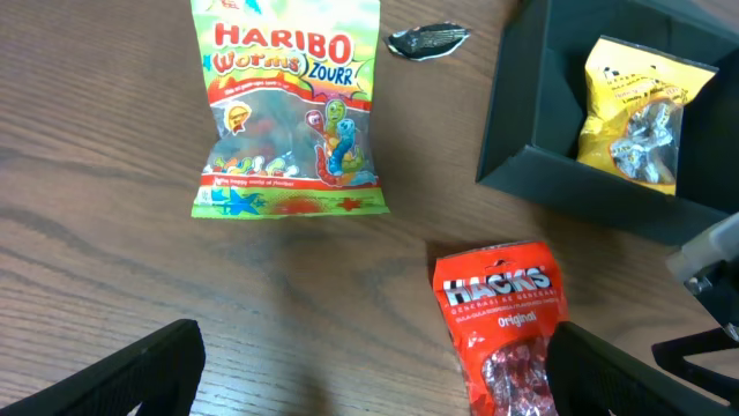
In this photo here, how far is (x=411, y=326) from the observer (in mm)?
290

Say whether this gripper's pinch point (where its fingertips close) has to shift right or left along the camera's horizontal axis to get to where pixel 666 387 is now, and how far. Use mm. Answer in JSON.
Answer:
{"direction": "right", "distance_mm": 50}

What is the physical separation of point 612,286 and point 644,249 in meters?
0.055

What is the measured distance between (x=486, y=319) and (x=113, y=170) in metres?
0.298

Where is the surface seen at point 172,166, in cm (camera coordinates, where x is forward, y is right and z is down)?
(28.8, -15.4, -3.2)

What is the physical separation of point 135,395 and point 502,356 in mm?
246

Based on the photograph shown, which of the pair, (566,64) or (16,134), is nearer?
(16,134)

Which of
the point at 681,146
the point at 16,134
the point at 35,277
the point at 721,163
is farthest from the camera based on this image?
the point at 681,146

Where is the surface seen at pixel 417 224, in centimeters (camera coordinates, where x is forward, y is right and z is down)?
(31.3, 3.8, 1.4)

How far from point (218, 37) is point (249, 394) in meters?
0.257

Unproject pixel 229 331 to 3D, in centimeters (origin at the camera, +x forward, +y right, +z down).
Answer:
(26.5, -10.2, 8.7)

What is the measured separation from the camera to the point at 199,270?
0.272 metres

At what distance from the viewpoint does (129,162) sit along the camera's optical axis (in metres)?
0.283

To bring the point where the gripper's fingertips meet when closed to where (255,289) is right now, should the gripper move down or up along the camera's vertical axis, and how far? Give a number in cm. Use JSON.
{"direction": "down", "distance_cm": 2.6}

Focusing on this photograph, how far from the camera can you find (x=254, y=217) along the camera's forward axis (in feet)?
0.906

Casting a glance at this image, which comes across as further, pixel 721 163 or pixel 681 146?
pixel 681 146

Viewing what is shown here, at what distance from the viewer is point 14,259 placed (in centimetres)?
25.2

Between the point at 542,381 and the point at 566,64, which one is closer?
the point at 542,381

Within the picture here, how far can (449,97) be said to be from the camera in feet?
1.159

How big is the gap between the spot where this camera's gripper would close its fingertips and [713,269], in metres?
0.137

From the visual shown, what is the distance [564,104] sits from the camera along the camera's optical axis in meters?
0.376

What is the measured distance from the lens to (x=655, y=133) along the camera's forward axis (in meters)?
0.331

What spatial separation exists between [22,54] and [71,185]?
0.383 feet

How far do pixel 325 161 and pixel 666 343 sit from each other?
254mm

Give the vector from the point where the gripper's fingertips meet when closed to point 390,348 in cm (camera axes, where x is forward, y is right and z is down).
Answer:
(18.7, 1.5, 7.2)

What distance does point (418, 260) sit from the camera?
1.001 ft

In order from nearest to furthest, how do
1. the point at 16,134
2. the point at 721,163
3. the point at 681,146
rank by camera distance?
the point at 16,134 → the point at 721,163 → the point at 681,146
